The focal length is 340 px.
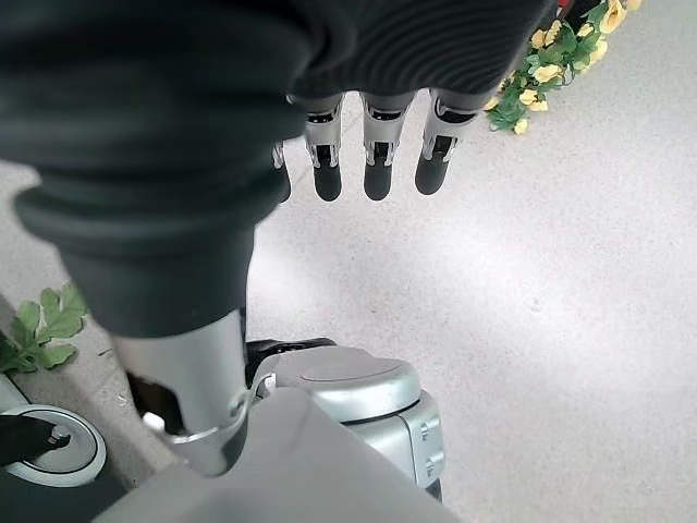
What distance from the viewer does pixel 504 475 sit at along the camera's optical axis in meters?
0.488

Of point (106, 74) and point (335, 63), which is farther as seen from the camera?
point (335, 63)

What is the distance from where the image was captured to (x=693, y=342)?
1.644 feet

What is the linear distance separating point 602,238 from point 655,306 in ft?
0.410

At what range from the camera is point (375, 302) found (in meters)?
0.547

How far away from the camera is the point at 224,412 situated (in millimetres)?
77

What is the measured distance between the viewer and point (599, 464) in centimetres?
48.1

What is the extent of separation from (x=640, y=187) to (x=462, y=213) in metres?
0.283

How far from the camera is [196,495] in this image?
0.392ft

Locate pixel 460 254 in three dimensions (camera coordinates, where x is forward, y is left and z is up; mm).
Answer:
(550, -205, 39)

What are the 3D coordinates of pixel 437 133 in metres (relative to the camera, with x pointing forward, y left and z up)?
(0.145, -0.044, 0.061)

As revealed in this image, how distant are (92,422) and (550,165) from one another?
84.5 centimetres

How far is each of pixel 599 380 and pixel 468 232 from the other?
28.5 centimetres

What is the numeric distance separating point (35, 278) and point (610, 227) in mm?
949

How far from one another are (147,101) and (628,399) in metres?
0.667

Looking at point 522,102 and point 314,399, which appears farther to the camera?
point 522,102

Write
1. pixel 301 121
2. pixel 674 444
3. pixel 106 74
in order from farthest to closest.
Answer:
pixel 674 444
pixel 301 121
pixel 106 74

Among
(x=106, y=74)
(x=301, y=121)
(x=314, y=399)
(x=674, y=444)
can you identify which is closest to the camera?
(x=106, y=74)

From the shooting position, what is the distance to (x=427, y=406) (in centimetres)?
23.4

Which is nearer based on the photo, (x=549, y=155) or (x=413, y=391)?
(x=413, y=391)

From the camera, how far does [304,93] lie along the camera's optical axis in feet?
0.279

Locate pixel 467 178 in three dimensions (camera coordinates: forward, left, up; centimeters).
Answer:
(57.0, -22.5, 16.7)

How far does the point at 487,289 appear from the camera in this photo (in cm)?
53.7
